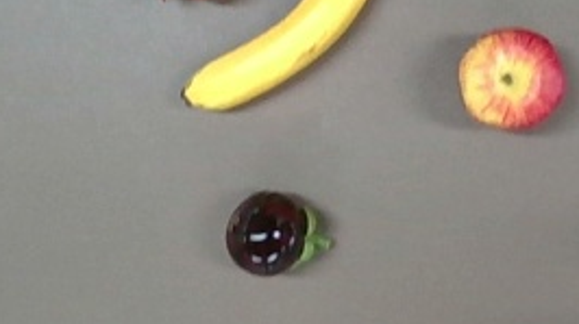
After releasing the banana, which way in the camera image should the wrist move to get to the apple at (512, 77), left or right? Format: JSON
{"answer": "right"}
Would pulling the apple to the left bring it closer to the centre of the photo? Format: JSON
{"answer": "yes"}
